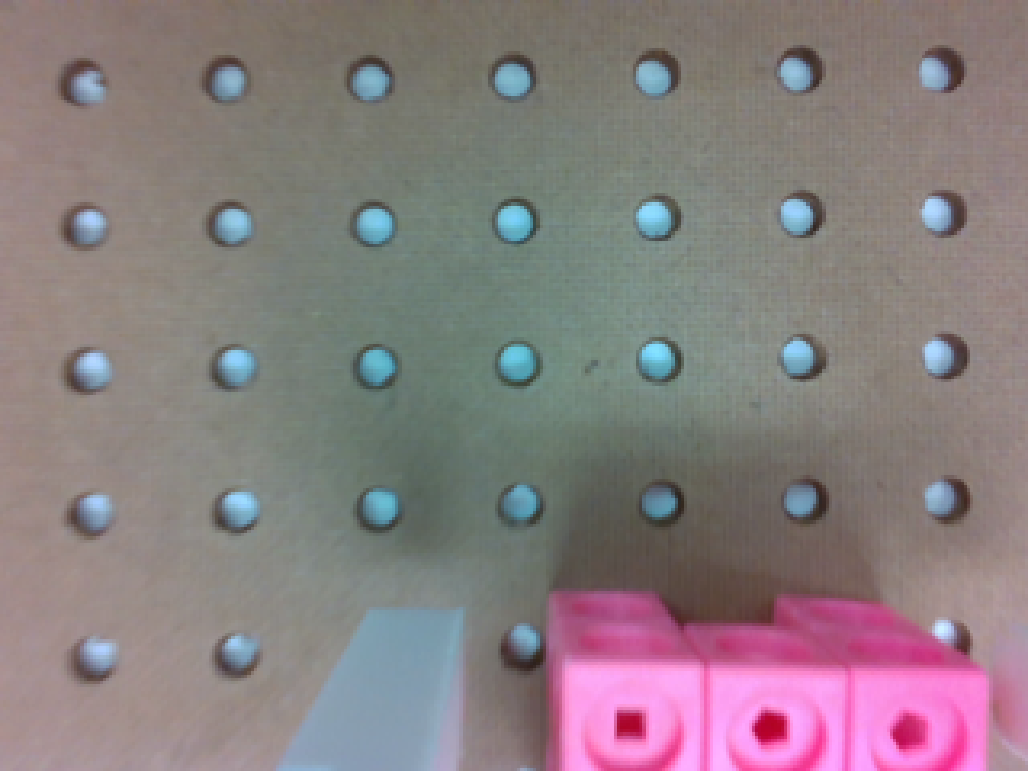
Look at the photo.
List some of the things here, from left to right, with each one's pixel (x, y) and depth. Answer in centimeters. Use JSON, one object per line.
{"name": "pink plastic cube", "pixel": [624, 682], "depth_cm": 13.6}
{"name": "pink plastic cube", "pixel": [775, 701], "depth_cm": 13.7}
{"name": "pink plastic cube", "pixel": [917, 701], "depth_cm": 13.8}

